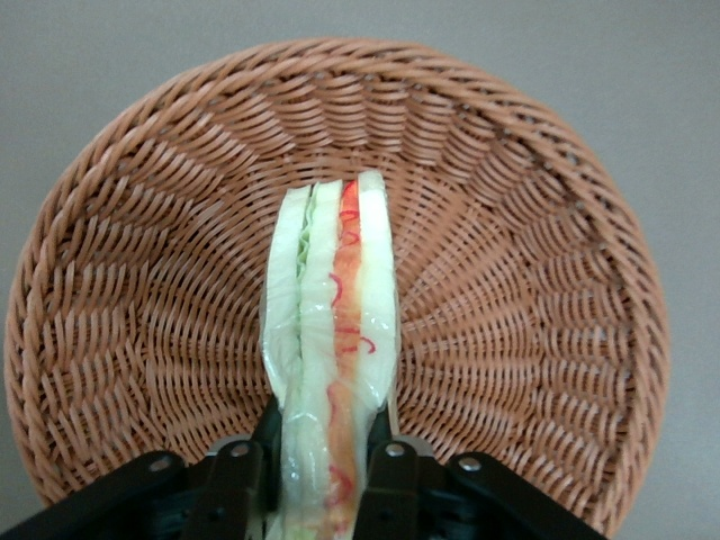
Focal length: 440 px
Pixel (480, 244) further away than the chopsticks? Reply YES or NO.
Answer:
No chopsticks in view, so I can't say.
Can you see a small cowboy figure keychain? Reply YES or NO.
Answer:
NO
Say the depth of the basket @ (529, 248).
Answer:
22.4 cm
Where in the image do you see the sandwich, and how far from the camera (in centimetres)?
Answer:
(332, 294), 15.5 cm
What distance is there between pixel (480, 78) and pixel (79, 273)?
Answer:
19.6 cm
